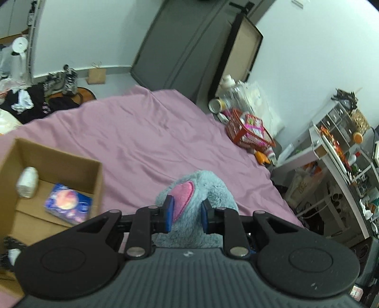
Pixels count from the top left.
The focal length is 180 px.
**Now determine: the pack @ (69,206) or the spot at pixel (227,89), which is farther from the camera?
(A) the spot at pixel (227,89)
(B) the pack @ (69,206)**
(A)

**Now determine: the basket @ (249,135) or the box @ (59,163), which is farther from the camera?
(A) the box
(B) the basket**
(B)

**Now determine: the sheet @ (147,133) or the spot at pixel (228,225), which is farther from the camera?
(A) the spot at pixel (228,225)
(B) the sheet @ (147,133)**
(B)

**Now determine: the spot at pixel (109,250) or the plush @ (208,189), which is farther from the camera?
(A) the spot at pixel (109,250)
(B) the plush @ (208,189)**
(B)

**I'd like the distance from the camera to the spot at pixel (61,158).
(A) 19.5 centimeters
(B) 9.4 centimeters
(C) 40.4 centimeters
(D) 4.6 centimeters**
(A)

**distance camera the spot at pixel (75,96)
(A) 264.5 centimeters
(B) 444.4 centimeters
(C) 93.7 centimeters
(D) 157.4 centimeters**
(C)

